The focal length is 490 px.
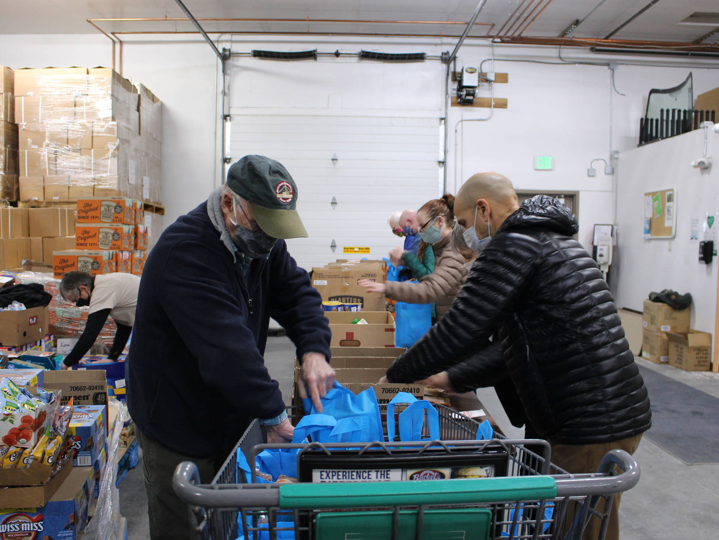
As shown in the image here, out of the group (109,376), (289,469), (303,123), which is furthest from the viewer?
(303,123)

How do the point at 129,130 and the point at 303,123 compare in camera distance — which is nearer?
the point at 129,130

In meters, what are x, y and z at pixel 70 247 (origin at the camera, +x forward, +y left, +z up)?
(5.68, 3.34, 0.26)

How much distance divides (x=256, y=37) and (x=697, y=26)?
6.16 m

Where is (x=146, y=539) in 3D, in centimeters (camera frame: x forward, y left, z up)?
(227, 98, -124)

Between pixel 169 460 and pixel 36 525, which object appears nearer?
pixel 169 460

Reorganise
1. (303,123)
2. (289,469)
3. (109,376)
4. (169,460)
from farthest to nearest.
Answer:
(303,123)
(109,376)
(169,460)
(289,469)

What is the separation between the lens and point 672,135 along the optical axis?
6.52 m

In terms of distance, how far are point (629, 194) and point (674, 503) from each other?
5346 millimetres

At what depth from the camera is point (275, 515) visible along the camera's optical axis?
649 millimetres

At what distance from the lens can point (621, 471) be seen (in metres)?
0.81

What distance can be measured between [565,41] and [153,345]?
7.65m

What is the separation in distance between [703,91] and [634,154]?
1780 millimetres

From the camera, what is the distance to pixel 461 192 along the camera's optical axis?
162cm

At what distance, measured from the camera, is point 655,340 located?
19.1ft

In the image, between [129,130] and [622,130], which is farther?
[622,130]

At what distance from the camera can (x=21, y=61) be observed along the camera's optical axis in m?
7.04

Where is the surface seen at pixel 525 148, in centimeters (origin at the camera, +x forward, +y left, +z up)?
(725, -245, 179)

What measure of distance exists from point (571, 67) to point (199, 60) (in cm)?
550

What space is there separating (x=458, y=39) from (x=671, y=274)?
4402mm

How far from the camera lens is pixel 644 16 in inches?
256

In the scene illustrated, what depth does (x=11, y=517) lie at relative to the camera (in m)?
1.41

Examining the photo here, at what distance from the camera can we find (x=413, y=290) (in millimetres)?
2677
